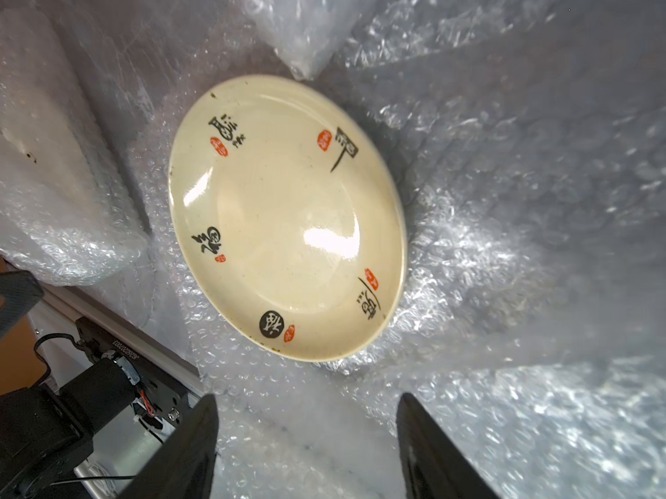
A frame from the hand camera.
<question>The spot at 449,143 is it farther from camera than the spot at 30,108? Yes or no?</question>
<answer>no</answer>
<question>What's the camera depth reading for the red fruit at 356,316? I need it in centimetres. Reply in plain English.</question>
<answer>I don't see a red fruit.</answer>
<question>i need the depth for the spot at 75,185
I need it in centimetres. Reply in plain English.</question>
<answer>About 20.9 cm from the camera.</answer>
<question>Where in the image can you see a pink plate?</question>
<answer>This image doesn't seem to have a pink plate in it.</answer>
